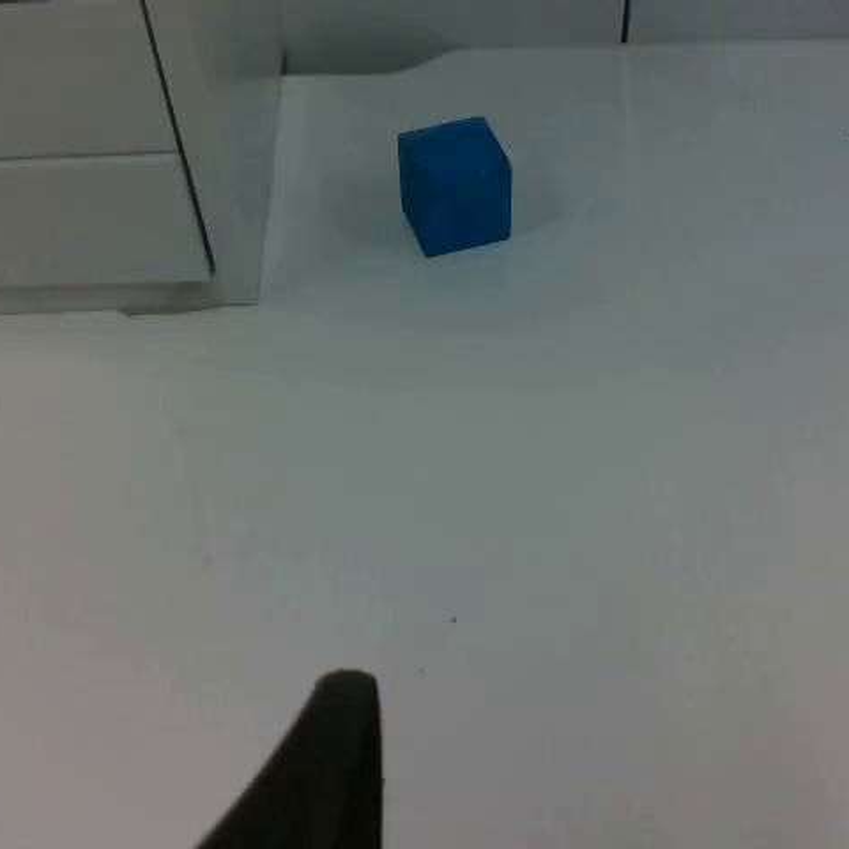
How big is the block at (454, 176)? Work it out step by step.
Actual size ≈ 6.6 cm
Endpoints: (443, 125), (470, 247)
Size in pixels = √((470 - 443)² + (247 - 125)²) = 125 px
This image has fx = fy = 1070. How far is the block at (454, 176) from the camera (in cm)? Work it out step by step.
Depth = focal length · actual size / size in pixels = 1070 · 6.6 / 125 = 56.5 cm
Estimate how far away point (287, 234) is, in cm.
61.0
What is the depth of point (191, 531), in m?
0.479
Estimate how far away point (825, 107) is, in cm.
66.3
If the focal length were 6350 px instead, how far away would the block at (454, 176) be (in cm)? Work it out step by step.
Depth = focal length · actual size / size in pixels = 6350 · 6.6 / 125 = 335.3 cm
